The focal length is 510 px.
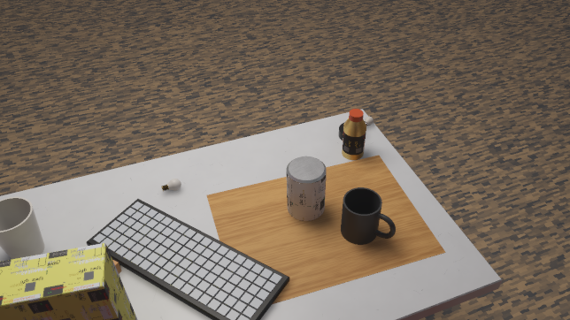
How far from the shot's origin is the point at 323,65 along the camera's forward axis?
2758 millimetres

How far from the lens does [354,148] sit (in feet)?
3.560

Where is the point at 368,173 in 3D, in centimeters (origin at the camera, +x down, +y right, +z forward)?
(2.9, 18.0, 107.5)

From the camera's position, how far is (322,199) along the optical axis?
3.138 ft

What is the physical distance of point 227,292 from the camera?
84.4cm

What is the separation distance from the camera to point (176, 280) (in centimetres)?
86.4

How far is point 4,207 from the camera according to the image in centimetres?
91.0

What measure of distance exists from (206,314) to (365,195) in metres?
0.353

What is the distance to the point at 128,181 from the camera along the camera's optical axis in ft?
3.522

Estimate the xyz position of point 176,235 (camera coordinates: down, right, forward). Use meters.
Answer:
(0.139, -0.199, 0.938)

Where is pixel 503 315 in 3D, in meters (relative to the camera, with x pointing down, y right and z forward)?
(0.506, 0.712, 1.603)

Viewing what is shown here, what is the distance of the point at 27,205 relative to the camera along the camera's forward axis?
907mm

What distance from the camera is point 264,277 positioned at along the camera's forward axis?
0.865 m
